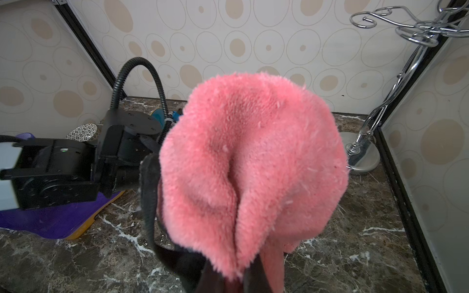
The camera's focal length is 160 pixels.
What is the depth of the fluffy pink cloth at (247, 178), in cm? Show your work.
Actual size ~ 8.1 cm
Endpoints: (203, 254), (300, 87)
Size in pixels = sqrt((300 - 203)**2 + (254 - 87)**2) = 193 px
Depth = focal length * actual size / size in pixels = 160 * 8.1 / 193 = 6.7 cm
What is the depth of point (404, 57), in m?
0.49
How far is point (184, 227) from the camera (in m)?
0.07
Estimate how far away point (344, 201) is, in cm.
42.9
